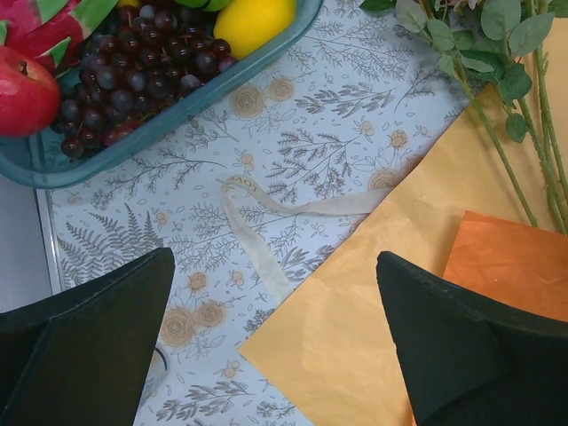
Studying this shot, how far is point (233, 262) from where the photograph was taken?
1.269 ft

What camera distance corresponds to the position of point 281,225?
387 mm

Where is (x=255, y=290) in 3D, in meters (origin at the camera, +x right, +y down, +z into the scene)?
(-0.024, 0.082, 0.385)

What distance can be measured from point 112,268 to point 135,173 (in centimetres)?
11.1

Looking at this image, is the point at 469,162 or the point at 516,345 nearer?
the point at 516,345

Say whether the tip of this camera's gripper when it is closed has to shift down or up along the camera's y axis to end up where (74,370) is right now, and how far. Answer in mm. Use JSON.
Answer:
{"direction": "down", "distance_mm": 17}

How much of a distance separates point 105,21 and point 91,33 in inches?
0.99

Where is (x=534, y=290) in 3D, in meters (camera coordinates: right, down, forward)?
(0.256, 0.074, 0.341)

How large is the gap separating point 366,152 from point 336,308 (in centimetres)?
17.5

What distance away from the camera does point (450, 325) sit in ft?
0.282

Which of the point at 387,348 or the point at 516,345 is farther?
the point at 387,348

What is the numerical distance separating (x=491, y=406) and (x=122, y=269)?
0.354ft

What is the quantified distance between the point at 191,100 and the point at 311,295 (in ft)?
0.761

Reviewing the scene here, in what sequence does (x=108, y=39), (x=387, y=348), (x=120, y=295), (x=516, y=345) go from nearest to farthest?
1. (x=516, y=345)
2. (x=120, y=295)
3. (x=108, y=39)
4. (x=387, y=348)

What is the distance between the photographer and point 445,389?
3.50 inches

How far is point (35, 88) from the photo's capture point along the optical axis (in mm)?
308

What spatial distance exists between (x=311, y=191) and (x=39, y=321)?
0.331 meters

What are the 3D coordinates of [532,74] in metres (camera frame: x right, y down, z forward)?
(0.281, -0.157, 0.379)

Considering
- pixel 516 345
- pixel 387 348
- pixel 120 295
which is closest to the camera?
pixel 516 345

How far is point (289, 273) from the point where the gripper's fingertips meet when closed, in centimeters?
23.9

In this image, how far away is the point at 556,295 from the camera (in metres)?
0.337

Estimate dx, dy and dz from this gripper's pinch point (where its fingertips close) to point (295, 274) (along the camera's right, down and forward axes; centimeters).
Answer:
(2.2, 4.6, 23.4)

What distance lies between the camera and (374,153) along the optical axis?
38.6 centimetres

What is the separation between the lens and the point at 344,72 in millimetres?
392

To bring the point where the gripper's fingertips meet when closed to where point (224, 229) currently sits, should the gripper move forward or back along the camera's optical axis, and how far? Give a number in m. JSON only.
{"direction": "forward", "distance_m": 0.238}

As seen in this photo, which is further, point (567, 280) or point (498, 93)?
point (498, 93)

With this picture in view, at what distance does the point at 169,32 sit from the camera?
0.326 m
